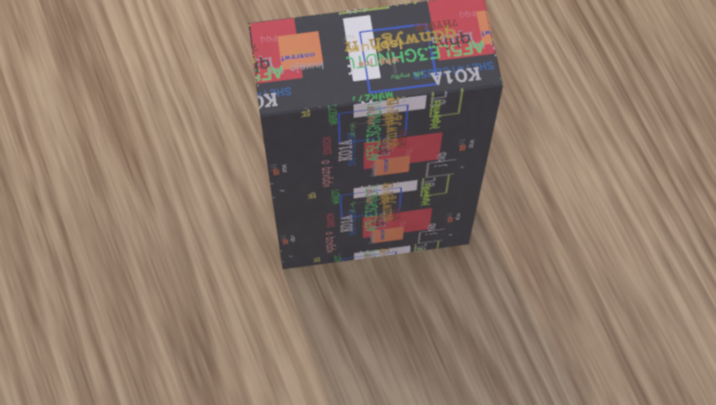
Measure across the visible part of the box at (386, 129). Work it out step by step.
Physical size ≈ 9.2 cm
Edges: (264, 146), (495, 115)
Size in the image = √((495 − 264)² + (146 − 115)²) = 233 px
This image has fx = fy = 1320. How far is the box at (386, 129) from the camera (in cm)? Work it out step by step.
Depth = focal length × physical size / size in the image = 1320 × 9.2 / 233 = 52.1 cm
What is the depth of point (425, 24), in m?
0.511
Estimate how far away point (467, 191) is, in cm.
59.0
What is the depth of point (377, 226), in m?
0.614
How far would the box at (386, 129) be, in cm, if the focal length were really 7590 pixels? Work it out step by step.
Depth = focal length × physical size / size in the image = 7590 × 9.2 / 233 = 299.7 cm
